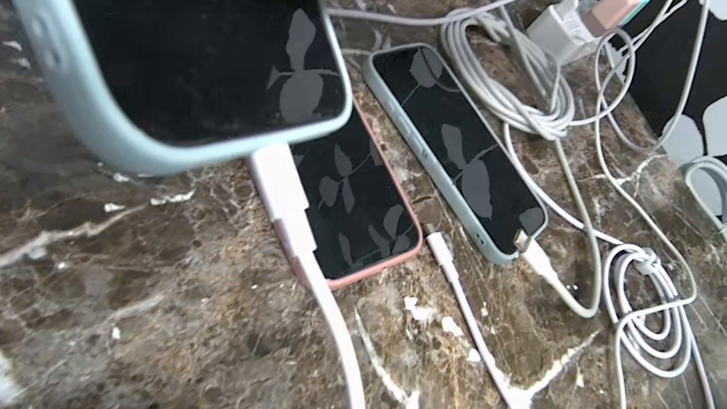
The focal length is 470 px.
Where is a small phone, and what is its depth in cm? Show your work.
Pixel: (417, 89)
Opposite edges: (391, 49), (522, 246)
Apparent size = sqrt((522 - 391)^2 + (246 - 49)^2) = 237 px
Physical size ≈ 15.0 cm
Distance = focal length * physical size / apparent size = 470 * 15.0 / 237 = 29.7 cm
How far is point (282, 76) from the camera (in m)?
0.108
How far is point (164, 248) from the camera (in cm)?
17.9
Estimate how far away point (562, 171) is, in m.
0.390
